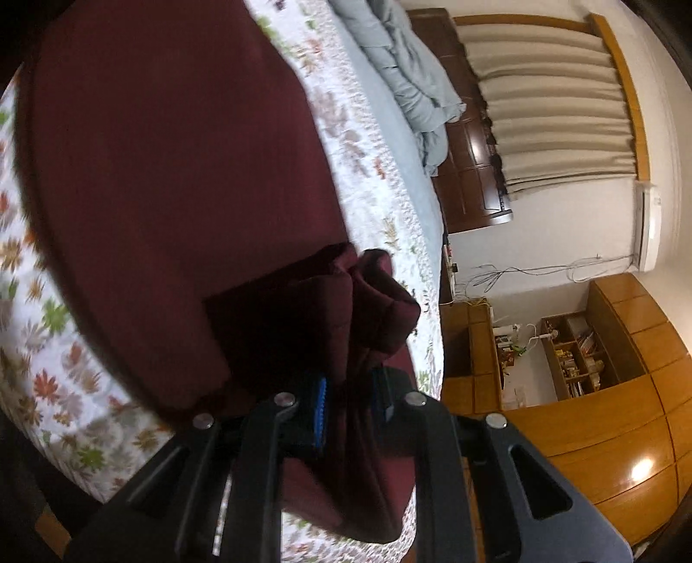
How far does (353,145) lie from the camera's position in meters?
0.373

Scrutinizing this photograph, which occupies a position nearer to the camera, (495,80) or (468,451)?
(468,451)

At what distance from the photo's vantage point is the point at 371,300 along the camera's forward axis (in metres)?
0.101

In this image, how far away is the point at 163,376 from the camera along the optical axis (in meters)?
0.082

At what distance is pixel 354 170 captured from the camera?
340 millimetres

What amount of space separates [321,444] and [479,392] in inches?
71.22

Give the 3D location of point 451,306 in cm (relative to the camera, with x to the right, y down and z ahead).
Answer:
(96.4, 21.1, 235.9)

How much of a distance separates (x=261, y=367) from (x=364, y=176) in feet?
1.109

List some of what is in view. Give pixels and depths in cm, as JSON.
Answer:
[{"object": "pants", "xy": [368, 303], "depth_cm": 10.2}]

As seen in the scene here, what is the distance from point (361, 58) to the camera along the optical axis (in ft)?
2.218

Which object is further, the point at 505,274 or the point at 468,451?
the point at 505,274

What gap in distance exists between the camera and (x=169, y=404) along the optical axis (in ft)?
0.269

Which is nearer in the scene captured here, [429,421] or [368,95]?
[429,421]

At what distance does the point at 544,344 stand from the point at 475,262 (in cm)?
116.5

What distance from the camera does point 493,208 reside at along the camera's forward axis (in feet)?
5.854

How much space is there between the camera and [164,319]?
86 mm

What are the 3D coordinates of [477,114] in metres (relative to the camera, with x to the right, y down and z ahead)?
(0.933, -1.227, 1.463)

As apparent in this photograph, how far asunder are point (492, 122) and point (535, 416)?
196.8cm
